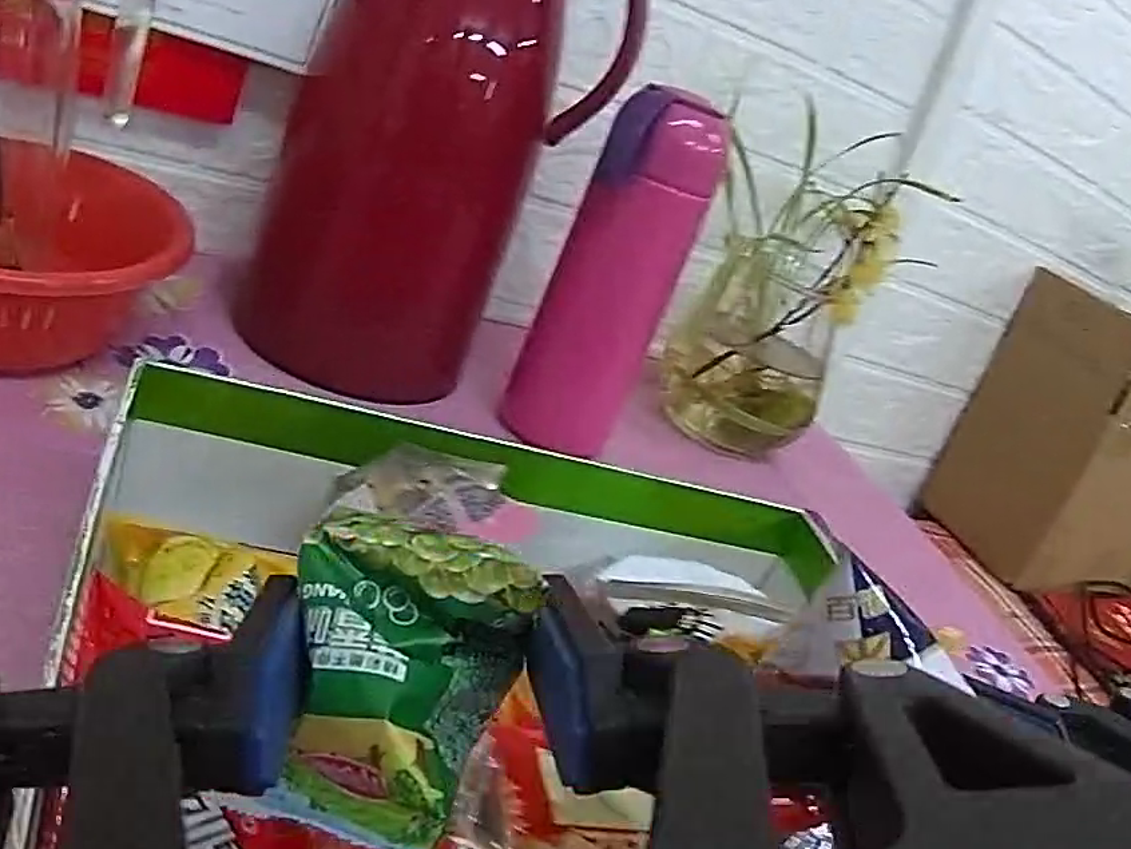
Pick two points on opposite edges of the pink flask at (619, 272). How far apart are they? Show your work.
Real span ≈ 6.0 cm
Opposite edges: (563, 250), (671, 293)
Apparent span = √((671 − 563)² + (293 − 250)²) = 116 px
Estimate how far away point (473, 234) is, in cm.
51.3
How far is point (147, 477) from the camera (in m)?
0.350
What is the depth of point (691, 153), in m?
0.467
